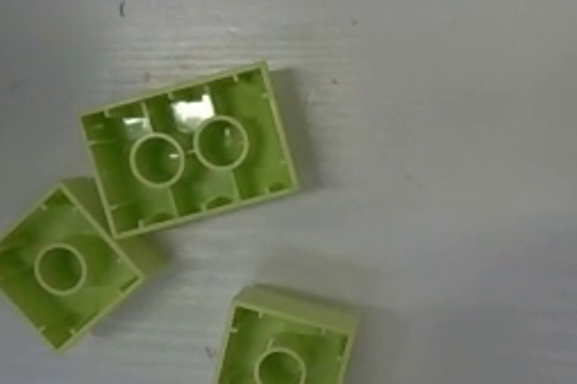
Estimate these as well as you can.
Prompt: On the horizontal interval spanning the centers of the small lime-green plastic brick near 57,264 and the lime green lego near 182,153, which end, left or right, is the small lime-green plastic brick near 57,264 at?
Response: left

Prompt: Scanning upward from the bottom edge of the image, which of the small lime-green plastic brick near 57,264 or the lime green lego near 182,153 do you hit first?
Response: the small lime-green plastic brick

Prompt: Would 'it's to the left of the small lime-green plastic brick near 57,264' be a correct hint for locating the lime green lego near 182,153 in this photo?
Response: no

